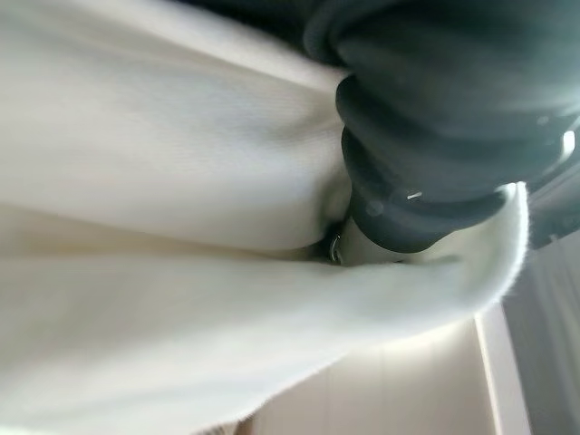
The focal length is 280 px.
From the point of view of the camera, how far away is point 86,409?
98mm

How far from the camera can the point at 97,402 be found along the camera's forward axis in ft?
0.319

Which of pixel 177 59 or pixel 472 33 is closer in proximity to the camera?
pixel 472 33

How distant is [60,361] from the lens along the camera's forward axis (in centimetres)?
8.9

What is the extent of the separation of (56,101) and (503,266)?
0.442 feet

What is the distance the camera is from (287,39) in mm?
67

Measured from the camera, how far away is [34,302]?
10.7 cm

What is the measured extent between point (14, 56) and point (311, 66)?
78 millimetres

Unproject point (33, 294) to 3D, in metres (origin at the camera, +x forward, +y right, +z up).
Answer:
(0.110, -0.102, -0.023)

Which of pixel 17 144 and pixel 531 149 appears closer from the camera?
pixel 531 149

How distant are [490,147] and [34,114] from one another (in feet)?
0.402

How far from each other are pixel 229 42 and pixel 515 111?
0.063m

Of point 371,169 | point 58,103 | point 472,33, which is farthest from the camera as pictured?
point 58,103

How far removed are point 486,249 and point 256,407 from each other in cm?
9.8

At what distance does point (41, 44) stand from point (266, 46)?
5.9 cm

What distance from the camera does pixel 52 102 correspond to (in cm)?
8.5

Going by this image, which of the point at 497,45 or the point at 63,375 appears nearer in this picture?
the point at 497,45

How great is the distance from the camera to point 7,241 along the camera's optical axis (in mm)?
101

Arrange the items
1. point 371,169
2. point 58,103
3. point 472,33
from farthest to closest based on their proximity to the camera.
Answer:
point 58,103 > point 371,169 > point 472,33

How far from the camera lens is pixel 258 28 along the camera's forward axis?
6.7 centimetres

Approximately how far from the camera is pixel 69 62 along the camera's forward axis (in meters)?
0.076

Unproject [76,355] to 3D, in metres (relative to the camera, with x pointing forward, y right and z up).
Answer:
(0.091, -0.071, -0.039)

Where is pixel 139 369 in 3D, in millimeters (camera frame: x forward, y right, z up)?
(95, -53, -45)
